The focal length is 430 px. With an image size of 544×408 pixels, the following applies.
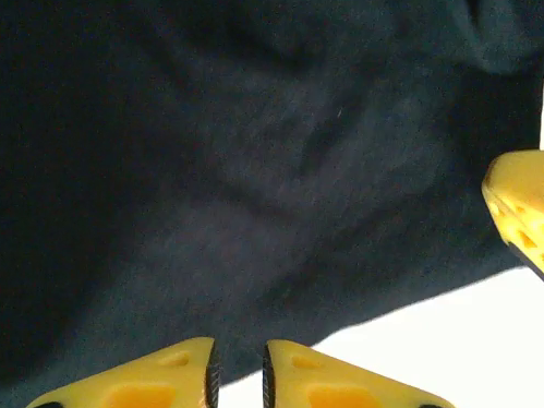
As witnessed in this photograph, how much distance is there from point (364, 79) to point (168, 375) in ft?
0.446

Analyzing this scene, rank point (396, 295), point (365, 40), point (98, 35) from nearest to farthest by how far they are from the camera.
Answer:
1. point (98, 35)
2. point (365, 40)
3. point (396, 295)

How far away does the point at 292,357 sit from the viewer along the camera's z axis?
81 millimetres

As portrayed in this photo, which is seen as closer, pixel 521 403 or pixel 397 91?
pixel 397 91

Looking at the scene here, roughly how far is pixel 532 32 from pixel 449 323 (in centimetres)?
17.9

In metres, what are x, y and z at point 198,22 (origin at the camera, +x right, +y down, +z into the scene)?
(-0.020, -0.051, 0.118)

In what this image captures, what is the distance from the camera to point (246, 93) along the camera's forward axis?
0.453ft

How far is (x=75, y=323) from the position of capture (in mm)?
124

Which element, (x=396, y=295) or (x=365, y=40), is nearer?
(x=365, y=40)

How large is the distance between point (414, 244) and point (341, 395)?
146 mm

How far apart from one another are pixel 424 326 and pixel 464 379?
10.8cm

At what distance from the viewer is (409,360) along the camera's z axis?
0.273m

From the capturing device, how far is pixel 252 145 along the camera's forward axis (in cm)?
14.7

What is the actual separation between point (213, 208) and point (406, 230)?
10.0cm

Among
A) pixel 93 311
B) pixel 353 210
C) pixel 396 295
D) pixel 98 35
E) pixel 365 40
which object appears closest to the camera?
pixel 98 35

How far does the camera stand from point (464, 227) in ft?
0.714

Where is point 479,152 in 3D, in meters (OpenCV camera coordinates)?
(0.103, -0.026, 0.221)

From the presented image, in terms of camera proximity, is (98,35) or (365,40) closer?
(98,35)

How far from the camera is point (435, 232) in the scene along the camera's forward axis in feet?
0.693

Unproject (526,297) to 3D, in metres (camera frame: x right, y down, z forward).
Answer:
(0.209, 0.077, 0.367)

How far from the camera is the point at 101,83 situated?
0.349ft

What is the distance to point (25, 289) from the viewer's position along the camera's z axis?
0.111m
